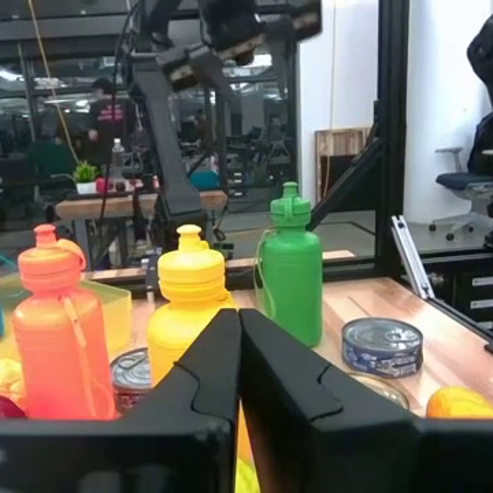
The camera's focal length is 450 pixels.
Query: Straight-line distance, gripper fingertips to the green bottle seen at (289, 247) (centimetres)?
Result: 42.1 cm.
Query: quick check: the orange bottle seen at (58, 315) left or right of the tool tip
Result: Left.
Query: How much further along its pointing direction must the tool tip go to reach the level of the orange bottle seen at (58, 315) (centimetres)?
Result: 21.1 cm.
